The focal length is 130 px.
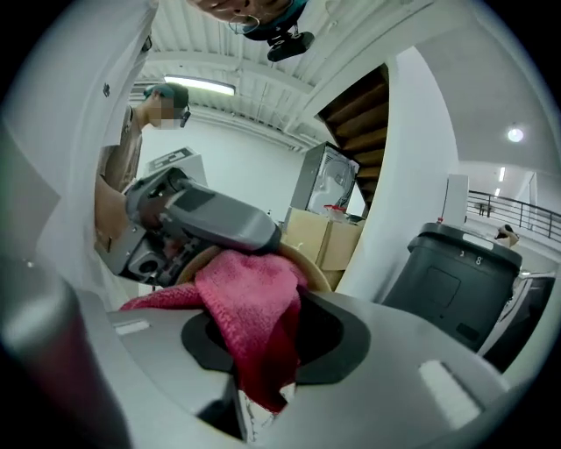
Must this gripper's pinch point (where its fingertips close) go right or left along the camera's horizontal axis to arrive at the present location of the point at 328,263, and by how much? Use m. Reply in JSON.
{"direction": "right", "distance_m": 0.258}

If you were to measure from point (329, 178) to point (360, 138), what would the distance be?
102.6 cm

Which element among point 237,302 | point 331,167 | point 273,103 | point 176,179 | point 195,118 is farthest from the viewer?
point 195,118

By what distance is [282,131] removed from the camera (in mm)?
2702

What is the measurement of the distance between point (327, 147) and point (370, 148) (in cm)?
91.0

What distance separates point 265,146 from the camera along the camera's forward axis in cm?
300.1

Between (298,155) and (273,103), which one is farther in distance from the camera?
(298,155)

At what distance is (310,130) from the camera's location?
2.290m

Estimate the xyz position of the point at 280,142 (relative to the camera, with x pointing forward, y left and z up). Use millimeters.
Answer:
(2998, -6, 2021)

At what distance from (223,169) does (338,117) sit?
8.527ft

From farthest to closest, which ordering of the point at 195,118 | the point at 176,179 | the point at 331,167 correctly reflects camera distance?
the point at 195,118, the point at 331,167, the point at 176,179

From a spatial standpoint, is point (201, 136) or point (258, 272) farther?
point (201, 136)

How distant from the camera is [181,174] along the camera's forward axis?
103 millimetres

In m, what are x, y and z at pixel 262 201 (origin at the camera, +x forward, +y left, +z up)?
(3.248, 0.430, 0.558)

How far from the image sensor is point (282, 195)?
3320mm

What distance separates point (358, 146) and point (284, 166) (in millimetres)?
1869

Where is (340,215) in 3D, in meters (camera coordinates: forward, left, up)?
(1.066, -0.515, 0.071)

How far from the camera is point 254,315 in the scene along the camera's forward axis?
6.5 cm

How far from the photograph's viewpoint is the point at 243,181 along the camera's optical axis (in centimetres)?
306.5

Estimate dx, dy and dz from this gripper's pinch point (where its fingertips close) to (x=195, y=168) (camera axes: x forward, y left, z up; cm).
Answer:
(1.8, 8.4, 11.3)

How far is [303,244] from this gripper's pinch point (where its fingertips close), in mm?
723

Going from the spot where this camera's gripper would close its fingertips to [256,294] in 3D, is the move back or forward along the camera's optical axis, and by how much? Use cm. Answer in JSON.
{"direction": "back", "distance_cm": 3.4}

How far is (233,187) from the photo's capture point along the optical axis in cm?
303.6

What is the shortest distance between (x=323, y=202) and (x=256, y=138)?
2600mm

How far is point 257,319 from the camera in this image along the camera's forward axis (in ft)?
0.210

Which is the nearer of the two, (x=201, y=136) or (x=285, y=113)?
(x=285, y=113)

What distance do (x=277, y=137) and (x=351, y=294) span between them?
3.240 m
